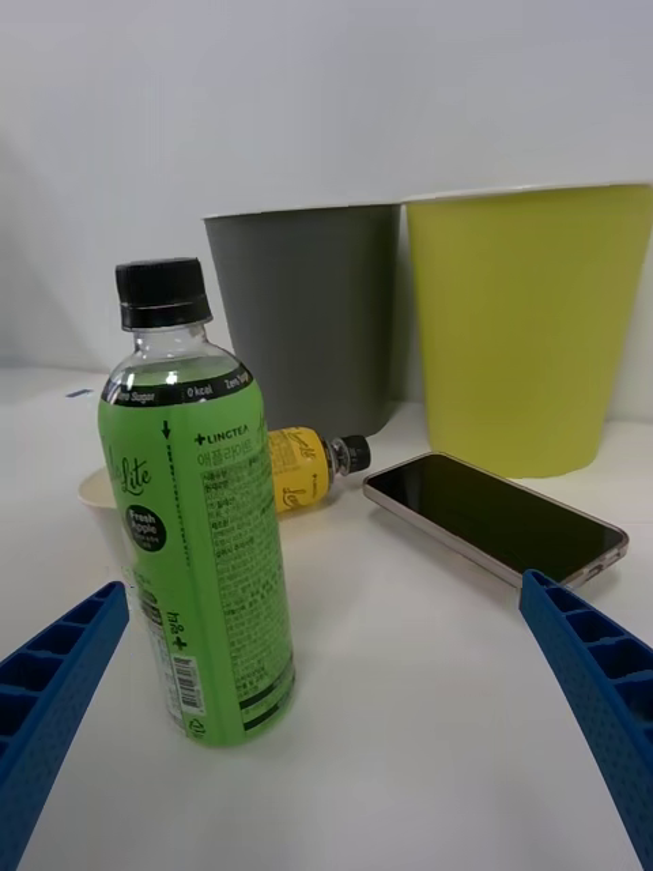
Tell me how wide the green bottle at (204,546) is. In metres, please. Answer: It measures about 0.059 m.
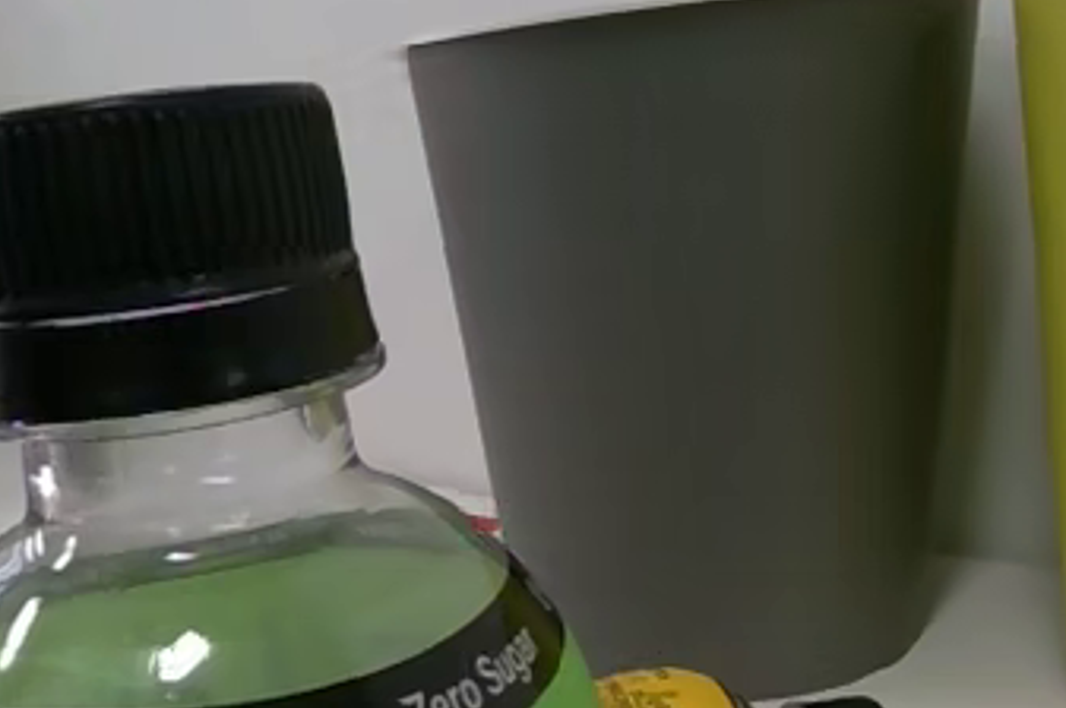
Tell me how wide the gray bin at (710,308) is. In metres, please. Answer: It measures about 0.168 m.
